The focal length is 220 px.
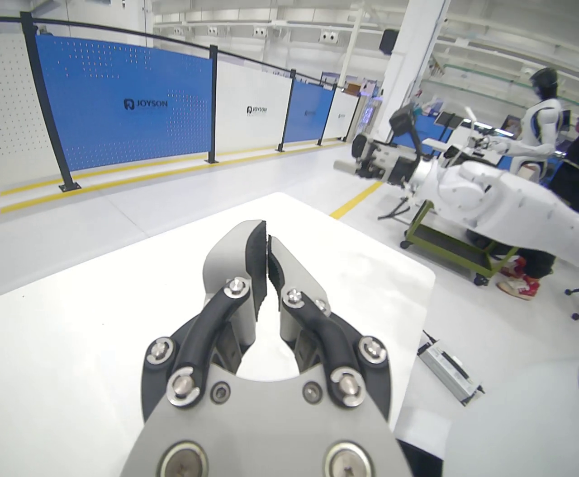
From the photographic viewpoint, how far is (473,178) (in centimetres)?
36.6

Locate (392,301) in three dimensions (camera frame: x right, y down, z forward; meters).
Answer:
(0.283, 0.143, 0.507)

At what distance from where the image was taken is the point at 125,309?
36.2 cm

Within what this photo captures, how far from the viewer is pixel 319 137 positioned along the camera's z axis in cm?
435.4

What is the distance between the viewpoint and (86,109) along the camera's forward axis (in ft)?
4.84

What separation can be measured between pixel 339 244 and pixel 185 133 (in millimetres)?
2210

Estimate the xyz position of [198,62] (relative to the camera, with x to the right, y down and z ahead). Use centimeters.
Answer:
(-70.5, -166.9, 193.2)

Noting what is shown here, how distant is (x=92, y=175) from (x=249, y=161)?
1683 mm

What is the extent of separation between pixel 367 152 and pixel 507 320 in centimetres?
194.8

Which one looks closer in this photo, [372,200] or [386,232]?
[386,232]

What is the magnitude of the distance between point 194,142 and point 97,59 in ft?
3.42

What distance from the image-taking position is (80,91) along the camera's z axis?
1394 mm

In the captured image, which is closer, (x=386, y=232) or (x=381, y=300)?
(x=381, y=300)

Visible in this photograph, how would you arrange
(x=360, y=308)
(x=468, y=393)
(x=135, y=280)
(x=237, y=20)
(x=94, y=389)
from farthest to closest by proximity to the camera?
(x=237, y=20)
(x=468, y=393)
(x=360, y=308)
(x=135, y=280)
(x=94, y=389)

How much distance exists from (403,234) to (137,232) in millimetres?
2368

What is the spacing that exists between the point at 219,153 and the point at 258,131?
0.72 m

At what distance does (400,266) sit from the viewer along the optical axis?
62.1cm

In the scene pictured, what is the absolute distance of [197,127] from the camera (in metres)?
2.27

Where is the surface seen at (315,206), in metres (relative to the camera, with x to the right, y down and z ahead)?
(0.434, -0.359, 2.244)

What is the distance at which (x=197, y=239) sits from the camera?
54.0 centimetres

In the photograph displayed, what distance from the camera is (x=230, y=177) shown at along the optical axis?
232.0 centimetres

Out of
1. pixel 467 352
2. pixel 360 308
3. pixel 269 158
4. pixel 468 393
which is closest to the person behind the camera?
pixel 360 308

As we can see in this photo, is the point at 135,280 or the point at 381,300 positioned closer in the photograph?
the point at 135,280
